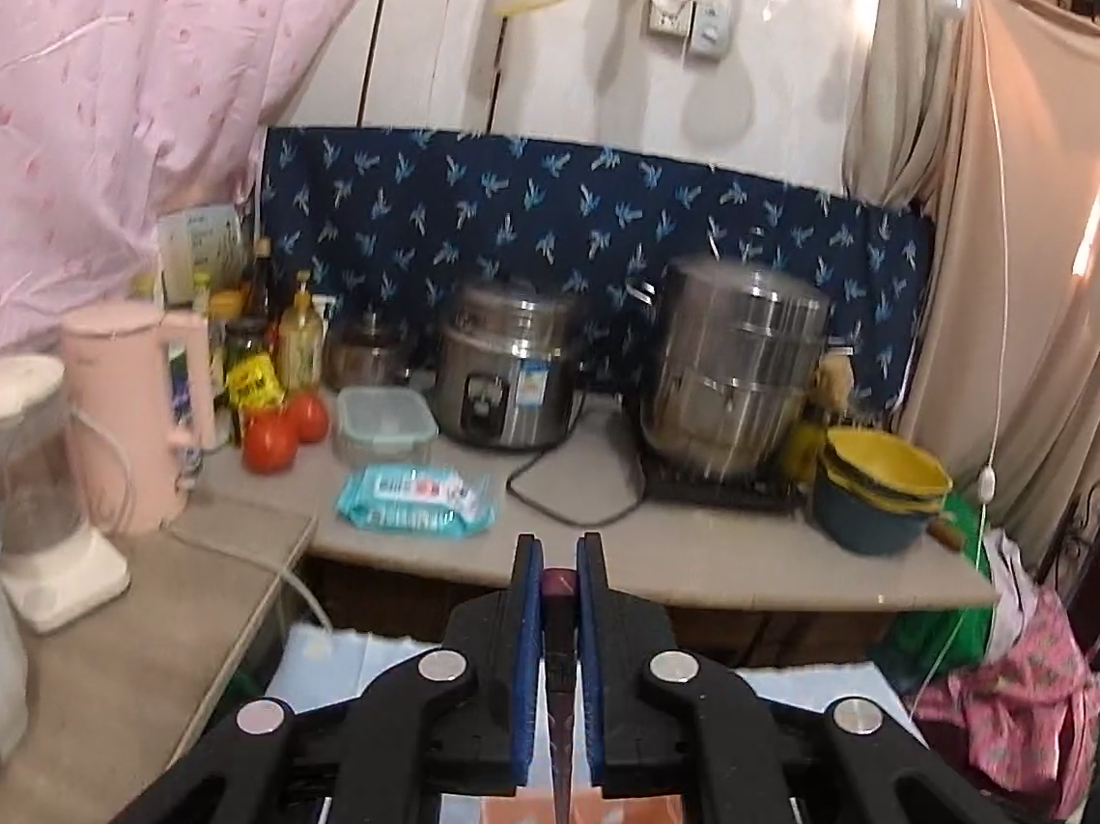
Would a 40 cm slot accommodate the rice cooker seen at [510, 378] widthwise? Yep.
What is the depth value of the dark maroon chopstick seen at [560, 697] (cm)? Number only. 10.7
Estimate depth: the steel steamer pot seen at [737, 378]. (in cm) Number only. 84.7
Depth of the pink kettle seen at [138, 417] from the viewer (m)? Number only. 0.521
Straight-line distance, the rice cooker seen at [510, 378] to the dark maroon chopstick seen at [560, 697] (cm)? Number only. 81.8
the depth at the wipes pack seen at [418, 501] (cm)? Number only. 72.7
